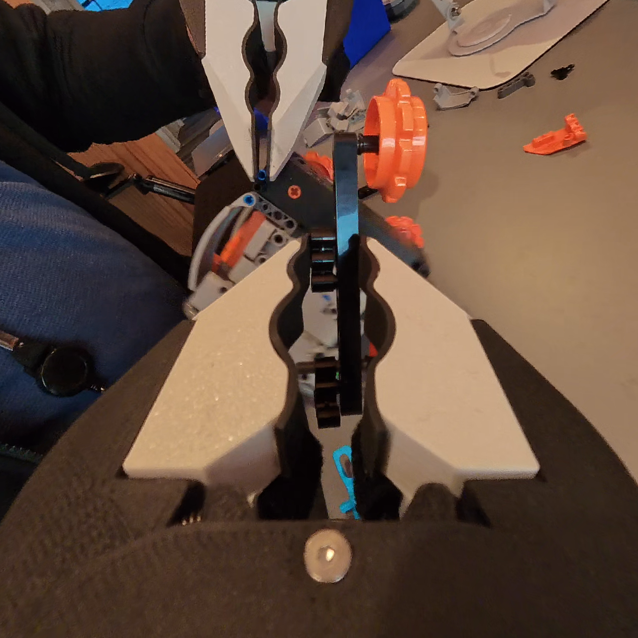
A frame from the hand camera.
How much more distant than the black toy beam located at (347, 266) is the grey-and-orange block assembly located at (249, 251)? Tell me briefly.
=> Around 62 millimetres, I think.
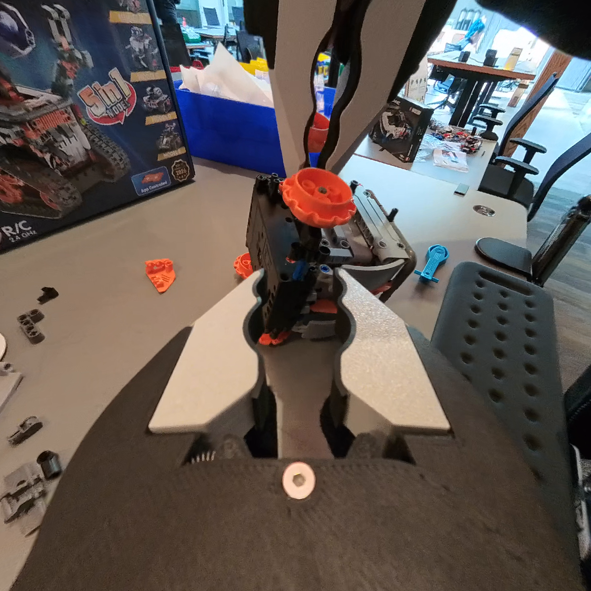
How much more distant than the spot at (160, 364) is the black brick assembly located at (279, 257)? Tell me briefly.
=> Around 90 millimetres, I think.
